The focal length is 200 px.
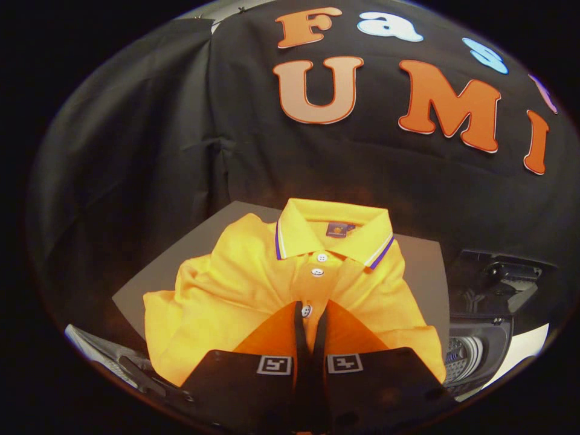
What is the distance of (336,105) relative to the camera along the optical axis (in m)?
0.517

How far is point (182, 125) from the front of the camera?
1.733ft

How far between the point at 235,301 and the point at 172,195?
642mm

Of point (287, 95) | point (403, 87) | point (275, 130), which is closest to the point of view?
point (403, 87)

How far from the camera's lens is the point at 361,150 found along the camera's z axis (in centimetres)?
57.2

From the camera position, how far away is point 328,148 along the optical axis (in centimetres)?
61.9

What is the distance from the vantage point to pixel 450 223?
53.3 cm

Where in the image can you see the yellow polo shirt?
(257,284)

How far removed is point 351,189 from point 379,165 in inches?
5.58

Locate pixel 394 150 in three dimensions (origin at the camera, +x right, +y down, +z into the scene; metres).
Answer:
(0.326, -0.252, 0.523)

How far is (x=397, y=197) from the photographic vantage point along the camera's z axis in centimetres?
59.6

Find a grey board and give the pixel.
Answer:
(426, 272)

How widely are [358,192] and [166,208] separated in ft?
2.354

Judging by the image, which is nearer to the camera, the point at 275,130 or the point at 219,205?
the point at 275,130

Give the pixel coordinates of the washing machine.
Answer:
(478,350)

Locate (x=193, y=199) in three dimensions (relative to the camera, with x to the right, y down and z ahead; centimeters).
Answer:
(-38.5, -8.4, 70.5)

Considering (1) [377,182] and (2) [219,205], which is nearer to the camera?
(1) [377,182]

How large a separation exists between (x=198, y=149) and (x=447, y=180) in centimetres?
89.1

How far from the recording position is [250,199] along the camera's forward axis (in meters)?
0.869

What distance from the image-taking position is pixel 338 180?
668 millimetres
